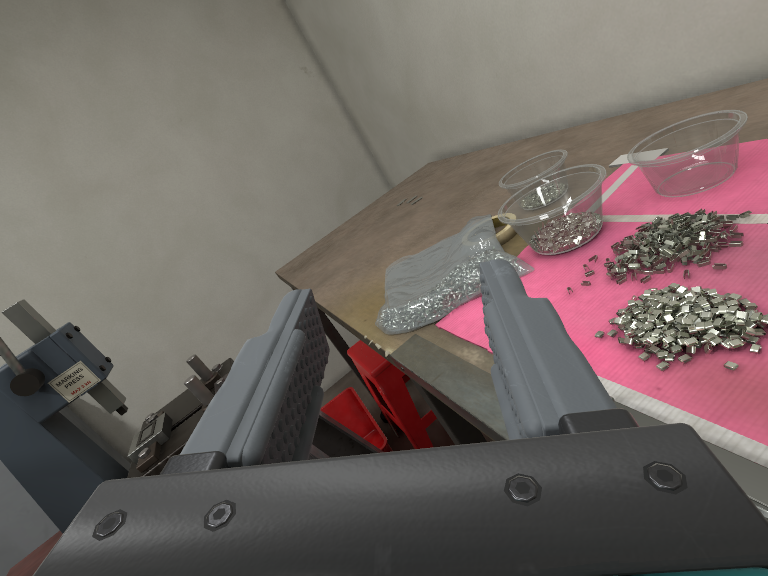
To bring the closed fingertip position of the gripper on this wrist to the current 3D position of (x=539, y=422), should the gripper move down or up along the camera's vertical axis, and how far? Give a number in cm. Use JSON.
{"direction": "down", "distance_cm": 1.8}

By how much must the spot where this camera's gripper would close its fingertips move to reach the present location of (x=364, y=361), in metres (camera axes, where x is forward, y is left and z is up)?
(1.166, 0.067, -0.223)

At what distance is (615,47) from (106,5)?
179.4 centimetres

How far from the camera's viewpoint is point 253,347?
120 mm

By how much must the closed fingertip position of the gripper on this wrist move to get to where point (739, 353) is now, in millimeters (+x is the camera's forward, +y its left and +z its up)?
(154, -254, -40)

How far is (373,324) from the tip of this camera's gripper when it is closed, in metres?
0.544

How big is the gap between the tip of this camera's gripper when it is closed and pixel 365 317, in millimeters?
585

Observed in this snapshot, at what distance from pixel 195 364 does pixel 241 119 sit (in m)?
1.429

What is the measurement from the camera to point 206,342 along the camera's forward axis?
1919 millimetres

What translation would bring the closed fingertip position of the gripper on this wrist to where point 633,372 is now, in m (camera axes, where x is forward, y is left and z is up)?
(0.189, -0.197, -0.061)

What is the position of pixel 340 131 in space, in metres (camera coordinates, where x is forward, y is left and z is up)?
(2.017, 0.209, 0.751)

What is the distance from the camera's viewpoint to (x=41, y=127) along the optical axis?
1.575 meters

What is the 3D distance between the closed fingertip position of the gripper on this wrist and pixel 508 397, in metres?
0.052

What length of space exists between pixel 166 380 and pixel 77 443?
52.67 inches

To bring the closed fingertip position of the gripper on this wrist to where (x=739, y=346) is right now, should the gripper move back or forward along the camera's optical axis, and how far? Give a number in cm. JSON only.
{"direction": "forward", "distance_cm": 15.5}

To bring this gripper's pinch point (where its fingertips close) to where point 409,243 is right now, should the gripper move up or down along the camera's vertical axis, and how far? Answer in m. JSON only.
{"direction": "up", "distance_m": 0.108}

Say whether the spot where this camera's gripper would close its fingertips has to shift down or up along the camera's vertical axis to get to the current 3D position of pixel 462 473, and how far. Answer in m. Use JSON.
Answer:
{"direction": "down", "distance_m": 0.019}

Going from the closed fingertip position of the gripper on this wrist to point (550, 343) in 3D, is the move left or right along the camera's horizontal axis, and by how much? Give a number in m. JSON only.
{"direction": "right", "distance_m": 0.033}

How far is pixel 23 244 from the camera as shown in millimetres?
1605

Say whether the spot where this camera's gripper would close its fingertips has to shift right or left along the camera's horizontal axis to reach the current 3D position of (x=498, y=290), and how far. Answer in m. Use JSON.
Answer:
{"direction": "right", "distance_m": 0.028}
